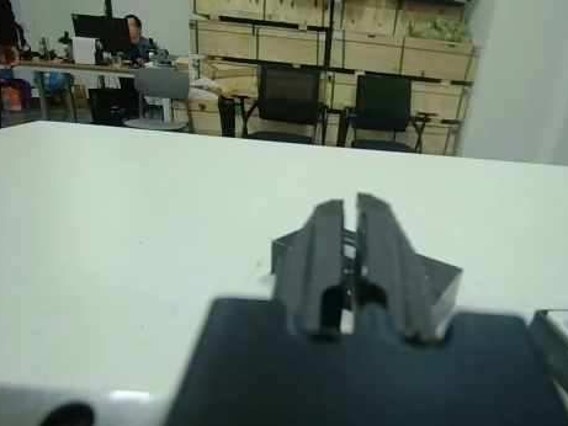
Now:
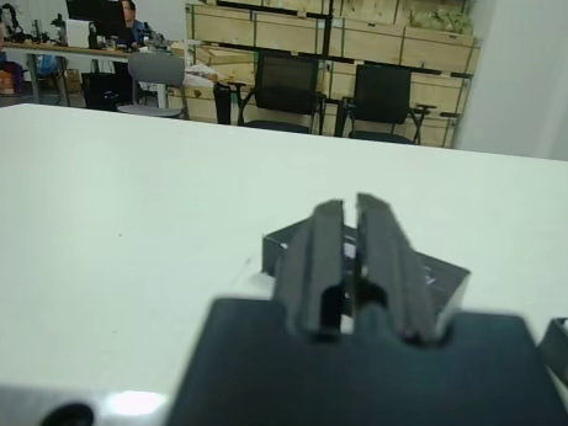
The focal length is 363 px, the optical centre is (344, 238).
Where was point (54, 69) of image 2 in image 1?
[61, 85]
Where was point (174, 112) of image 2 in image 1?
[179, 125]
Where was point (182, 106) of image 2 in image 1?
[188, 119]
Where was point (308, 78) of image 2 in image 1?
[310, 89]
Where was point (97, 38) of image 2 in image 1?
[104, 55]
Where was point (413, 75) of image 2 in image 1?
[413, 84]
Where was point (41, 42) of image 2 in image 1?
[48, 59]
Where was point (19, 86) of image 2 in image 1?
[26, 103]
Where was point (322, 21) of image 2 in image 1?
[322, 33]
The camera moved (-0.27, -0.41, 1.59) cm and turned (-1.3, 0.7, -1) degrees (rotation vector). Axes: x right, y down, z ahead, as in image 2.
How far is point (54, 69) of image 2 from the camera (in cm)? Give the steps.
Match in image 1: (61, 85)
Lens distortion: small
With the camera's turn undone = (61, 85) rotated by (1.3, -0.7, 1) degrees = (54, 69)
Disparity in x = 54 − 54 = 0 px, too small to triangulate
Depth by eye ≈ 345.3 cm
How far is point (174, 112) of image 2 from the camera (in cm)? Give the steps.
Match in image 1: (179, 125)
Lens distortion: small
With the camera's turn undone = (179, 125) rotated by (1.3, -0.7, 1) degrees = (174, 112)
Disparity in x = 174 − 174 = 0 px, too small to triangulate
Depth by eye ≈ 225.1 cm
